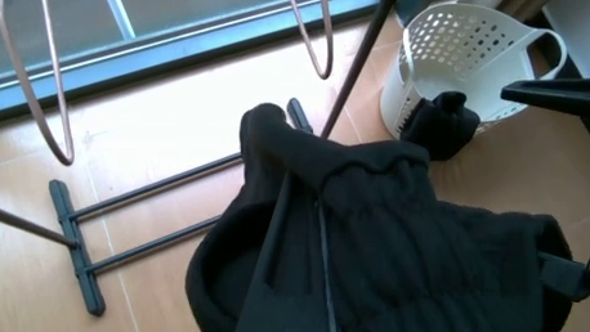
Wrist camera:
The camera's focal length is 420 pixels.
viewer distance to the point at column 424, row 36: 1.35 meters
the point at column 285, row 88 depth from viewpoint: 1.43 meters
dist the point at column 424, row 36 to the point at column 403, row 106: 0.30 meters
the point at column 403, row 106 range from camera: 1.20 meters
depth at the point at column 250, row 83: 1.42 meters
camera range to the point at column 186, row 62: 1.39 meters
